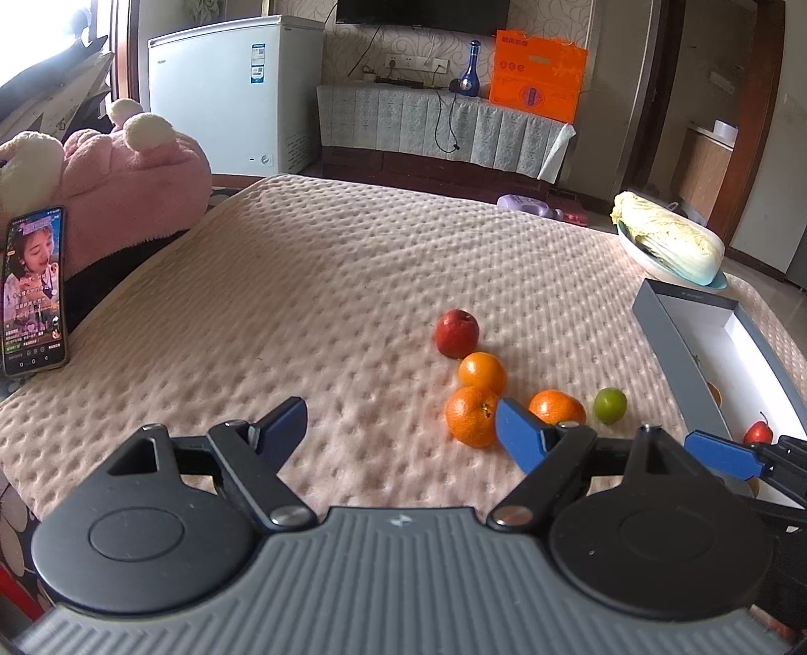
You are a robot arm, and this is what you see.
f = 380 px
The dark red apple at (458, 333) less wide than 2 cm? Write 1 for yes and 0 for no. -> 0
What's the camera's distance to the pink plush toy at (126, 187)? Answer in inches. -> roughly 11.6 in
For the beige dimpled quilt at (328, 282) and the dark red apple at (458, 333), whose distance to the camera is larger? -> the beige dimpled quilt
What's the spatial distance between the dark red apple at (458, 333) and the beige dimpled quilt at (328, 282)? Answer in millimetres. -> roughly 139 mm
